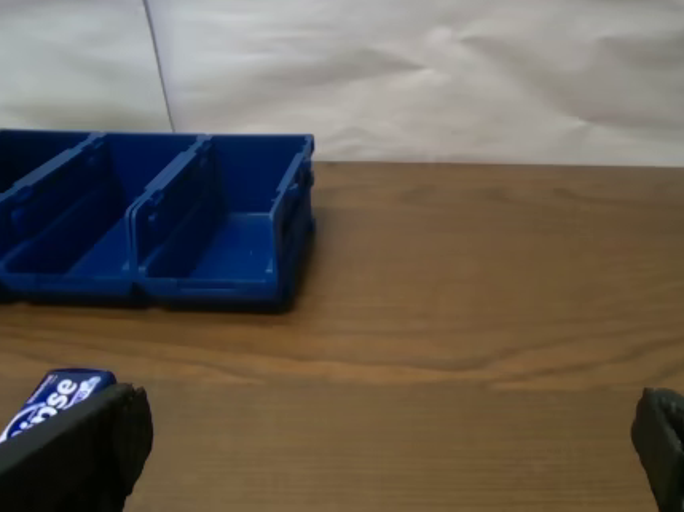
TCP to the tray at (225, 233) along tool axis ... 0.338 meters
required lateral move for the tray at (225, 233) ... left
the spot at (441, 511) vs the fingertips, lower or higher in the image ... lower
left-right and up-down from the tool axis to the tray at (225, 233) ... left: 0.162 meters / down: 0.153 meters
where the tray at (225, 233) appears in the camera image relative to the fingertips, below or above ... above
